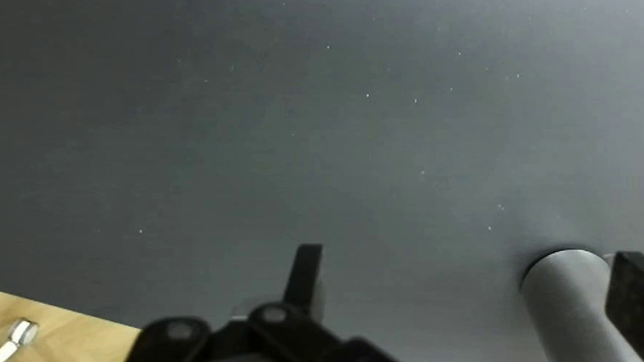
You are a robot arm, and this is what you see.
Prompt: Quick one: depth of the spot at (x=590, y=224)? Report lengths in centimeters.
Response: approx. 51.8 cm

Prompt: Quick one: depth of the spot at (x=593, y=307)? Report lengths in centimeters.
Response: approx. 44.2 cm

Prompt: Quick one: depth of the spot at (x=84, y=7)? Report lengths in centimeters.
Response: approx. 49.7 cm

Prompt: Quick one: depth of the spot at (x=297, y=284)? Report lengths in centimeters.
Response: approx. 13.1 cm

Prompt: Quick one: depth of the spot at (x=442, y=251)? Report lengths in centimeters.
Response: approx. 54.6 cm

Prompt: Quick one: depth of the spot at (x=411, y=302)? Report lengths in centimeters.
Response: approx. 57.2 cm

